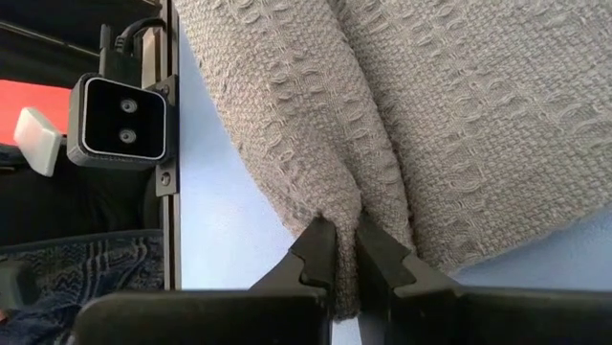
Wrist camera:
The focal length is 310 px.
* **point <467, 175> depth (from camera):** 4.5in
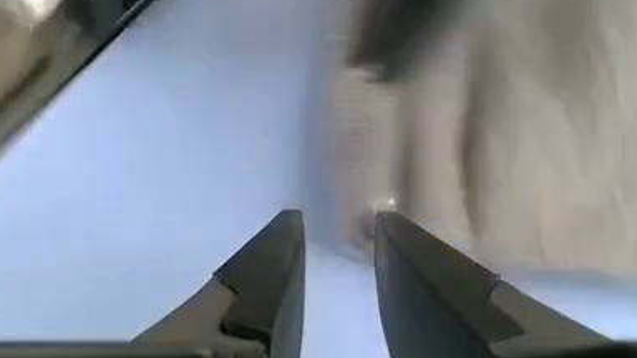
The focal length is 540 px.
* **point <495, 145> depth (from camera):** 8.5in
